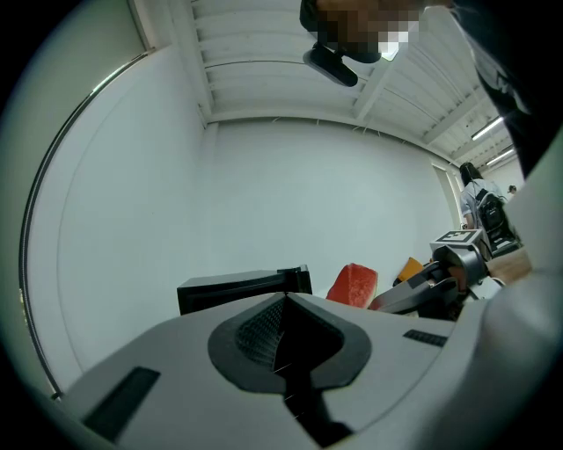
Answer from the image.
Question: Locate the watermelon and estimate the distance from the camera (cm).
Answer: (354, 285), 13 cm

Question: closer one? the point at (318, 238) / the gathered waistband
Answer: Not found.

